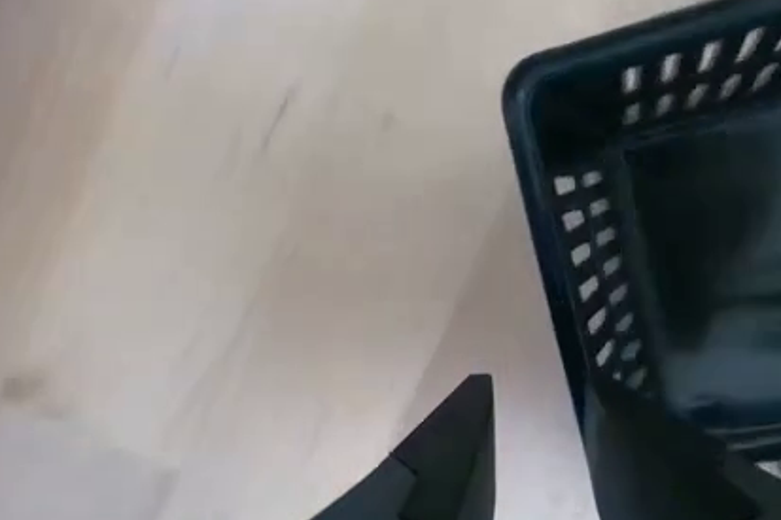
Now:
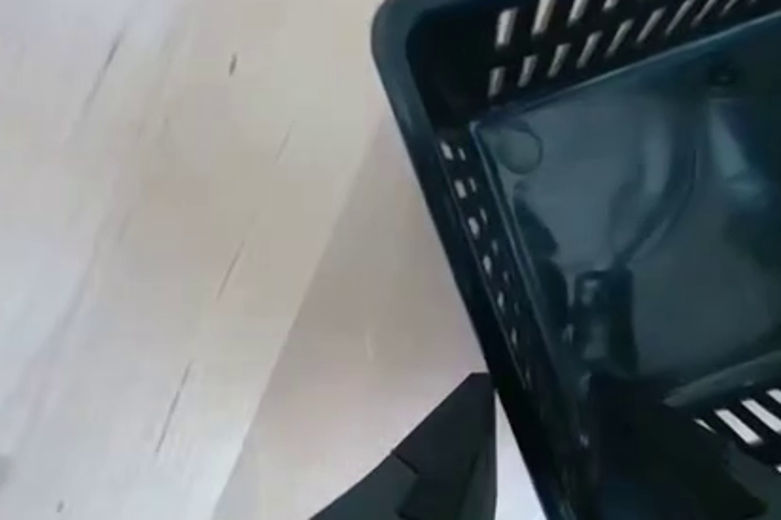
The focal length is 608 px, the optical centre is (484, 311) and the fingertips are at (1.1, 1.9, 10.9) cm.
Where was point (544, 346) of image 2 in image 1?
[654, 363]
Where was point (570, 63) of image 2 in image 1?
[709, 98]
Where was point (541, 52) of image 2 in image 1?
[676, 91]
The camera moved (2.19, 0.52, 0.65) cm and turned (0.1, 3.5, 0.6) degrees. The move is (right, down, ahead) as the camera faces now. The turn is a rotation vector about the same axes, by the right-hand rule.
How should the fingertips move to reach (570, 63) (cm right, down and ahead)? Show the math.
Match in image 1: (709, 98)
Lens distortion: small
With the camera's turn undone = (709, 98) rotated by (-0.1, -3.5, -0.6) degrees = (665, 101)
Shift in x = 665 − 570 = 95 px
Pixels from centre = 665 − 484 = 181 px
Depth = (focal length × move right − pixels from centre × move ahead) ÷ shift = (608 × 2.19 − 181 × 0.65) ÷ 95 = (1331.52 − 117.65) ÷ 95 = 1213.87 ÷ 95 = 12.8 cm
Right of the camera = (x − centre x) × depth ÷ focal length = (570 − 484) × 12.8 ÷ 608 = 1.8 cm
Down from the camera = (y − centre y) × depth ÷ focal length = (63 − 311) × 12.8 ÷ 608 = -5.2 cm
From the fingertips = (right, down, depth) − fingertips = (1.8, -5.2, 12.8) − (1.1, 1.9, 10.9) = (0.7, -7.1, 1.9) cm
If I closed now, would that point be between the fingertips? no
